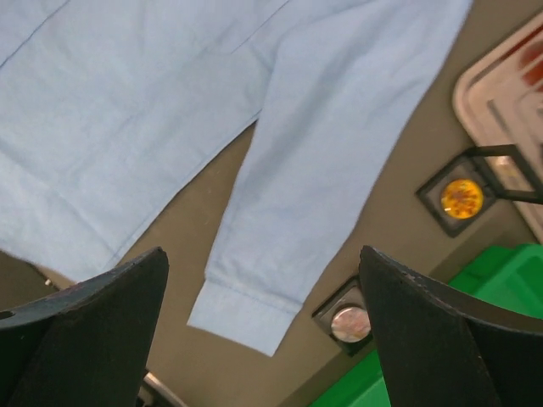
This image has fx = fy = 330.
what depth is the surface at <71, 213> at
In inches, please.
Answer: 13.8 in
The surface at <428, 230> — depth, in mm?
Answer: 385 mm
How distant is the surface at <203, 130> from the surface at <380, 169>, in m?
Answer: 0.198 m
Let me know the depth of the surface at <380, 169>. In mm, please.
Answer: 369 mm
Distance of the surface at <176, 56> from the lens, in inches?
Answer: 13.3 in
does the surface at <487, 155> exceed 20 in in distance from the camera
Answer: No
